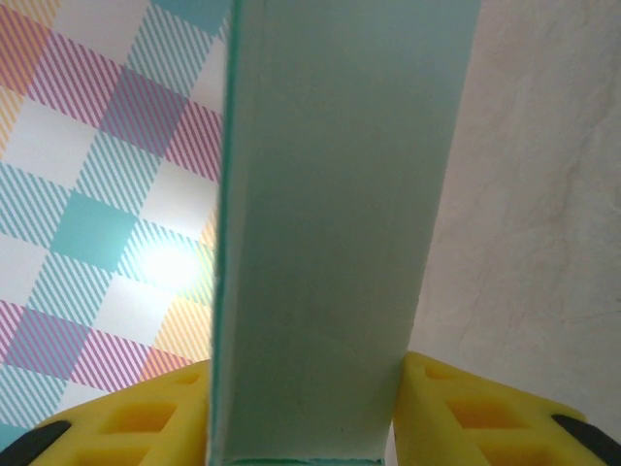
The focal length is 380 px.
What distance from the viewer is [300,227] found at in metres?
0.081

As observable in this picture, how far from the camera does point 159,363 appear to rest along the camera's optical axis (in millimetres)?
572

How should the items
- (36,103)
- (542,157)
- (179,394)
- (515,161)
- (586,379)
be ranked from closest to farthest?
1. (179,394)
2. (586,379)
3. (542,157)
4. (515,161)
5. (36,103)

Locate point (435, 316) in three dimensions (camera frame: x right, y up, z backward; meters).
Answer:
(0.096, -0.060, -0.280)

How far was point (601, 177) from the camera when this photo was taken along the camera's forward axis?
204 millimetres

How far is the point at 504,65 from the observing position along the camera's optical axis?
1.074ft

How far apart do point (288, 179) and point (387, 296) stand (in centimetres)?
3.5

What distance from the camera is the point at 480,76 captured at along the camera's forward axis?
354 mm

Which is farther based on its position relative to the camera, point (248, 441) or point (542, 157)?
point (542, 157)

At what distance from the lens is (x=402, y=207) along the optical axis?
84 mm

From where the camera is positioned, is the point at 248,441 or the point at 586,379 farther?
the point at 586,379

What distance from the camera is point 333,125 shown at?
7.7 centimetres

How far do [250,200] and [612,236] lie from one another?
0.644 feet

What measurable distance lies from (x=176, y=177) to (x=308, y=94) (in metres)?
0.491

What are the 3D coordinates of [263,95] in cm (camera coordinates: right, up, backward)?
(-0.8, 2.7, -7.3)

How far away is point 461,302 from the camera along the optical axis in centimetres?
26.2

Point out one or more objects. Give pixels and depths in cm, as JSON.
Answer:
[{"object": "paper box", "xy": [325, 223], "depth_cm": 8.2}]

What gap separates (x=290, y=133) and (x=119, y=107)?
510mm
